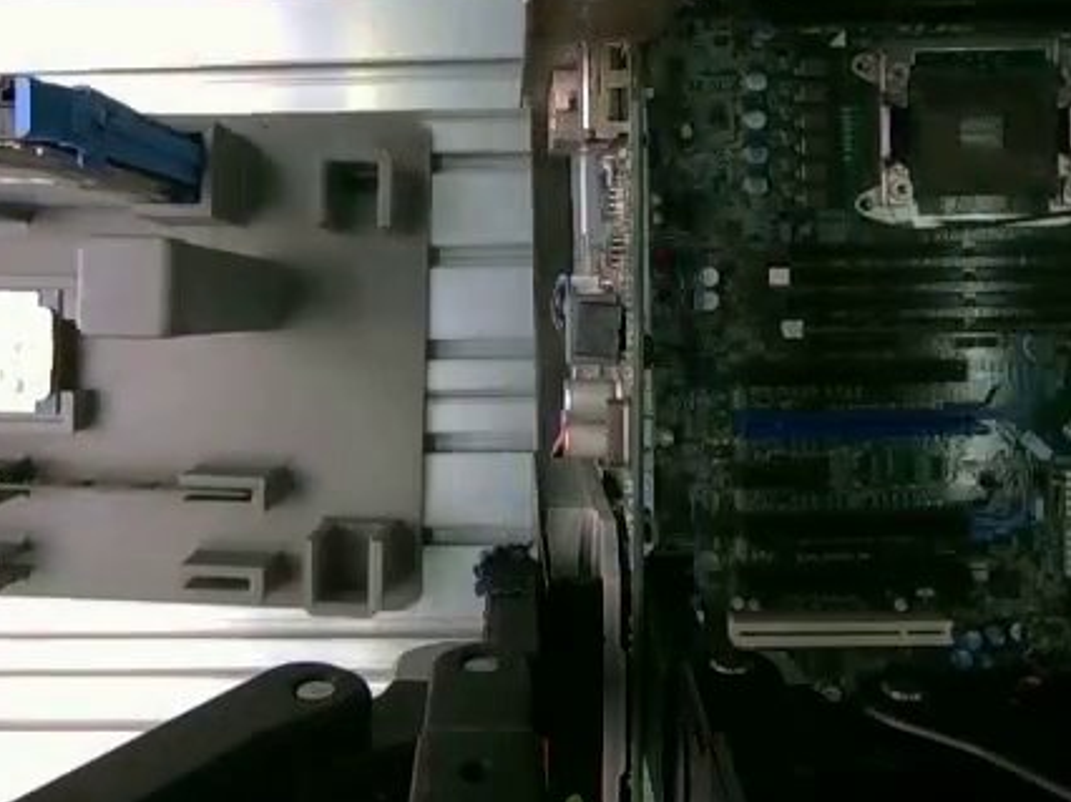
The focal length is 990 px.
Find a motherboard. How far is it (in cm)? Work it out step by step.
Position in the image: (994, 340)
Opposite edges: (990, 33), (990, 667)
Span in pixels = 667 − 33 = 634 px
True span ≈ 25.6 cm
Depth = focal length × true span / span in pixels = 990 × 25.6 / 634 = 40.0 cm
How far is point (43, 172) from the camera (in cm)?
30.1
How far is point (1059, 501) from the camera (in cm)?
39.4
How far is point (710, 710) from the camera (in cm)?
10.1
